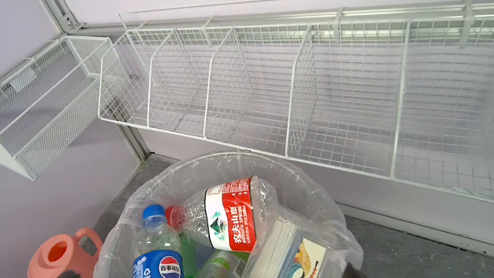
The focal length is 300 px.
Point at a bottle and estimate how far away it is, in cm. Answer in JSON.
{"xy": [219, 216], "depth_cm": 35.3}
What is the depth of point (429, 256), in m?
0.507
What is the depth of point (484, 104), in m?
0.345
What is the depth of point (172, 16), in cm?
50.4
